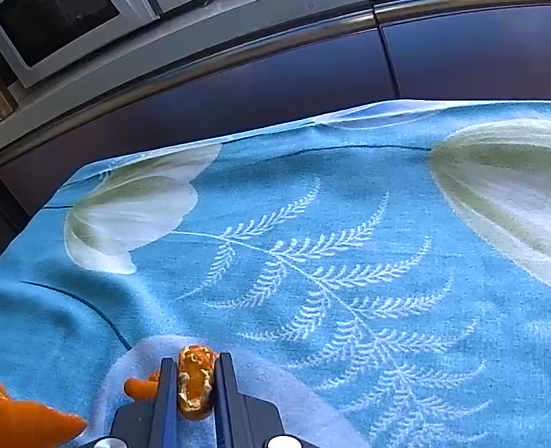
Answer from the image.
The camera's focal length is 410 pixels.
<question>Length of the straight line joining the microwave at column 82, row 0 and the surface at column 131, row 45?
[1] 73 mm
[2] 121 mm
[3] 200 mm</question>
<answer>3</answer>
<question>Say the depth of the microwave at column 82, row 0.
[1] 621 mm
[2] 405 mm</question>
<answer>1</answer>
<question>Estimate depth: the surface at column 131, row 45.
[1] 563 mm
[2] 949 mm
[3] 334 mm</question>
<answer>1</answer>
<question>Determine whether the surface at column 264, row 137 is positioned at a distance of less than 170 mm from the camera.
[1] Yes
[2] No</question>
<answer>2</answer>
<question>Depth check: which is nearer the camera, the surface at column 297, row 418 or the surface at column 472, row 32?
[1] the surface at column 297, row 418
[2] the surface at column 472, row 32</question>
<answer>1</answer>
